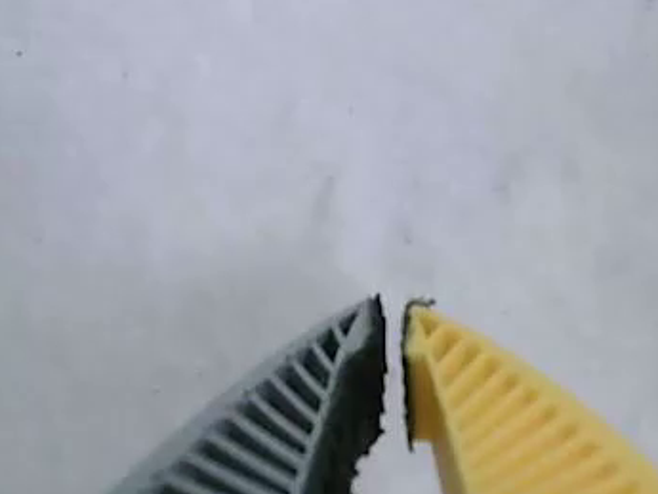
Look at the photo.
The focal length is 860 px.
Checking: how far is pixel column 103, row 296 from my camera right now, in centimeters?
18.2 cm
Work out how far pixel column 462, row 258 is from the camera's viewpoint. Report lengths in centimeters.
17.4 cm
Check whether the distance from the camera to pixel column 641, row 94 exceeds 24 cm. Return a boolean.
false
Please tell me whether pixel column 46, row 107 or pixel column 430, row 367 is farther from the camera.
pixel column 46, row 107
